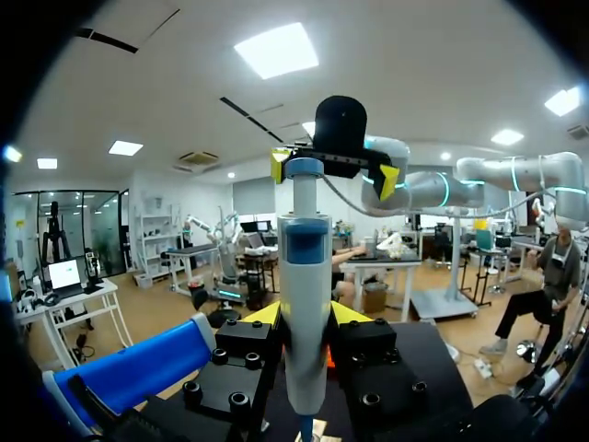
Is point (398,146) farther from the camera than point (370,304)? True or false? False
What's the distance to point (444,105) from the camera position in feet? Digits only. 5.6
What's the range from the camera to point (407,142) in feet? Digits only. 10.3
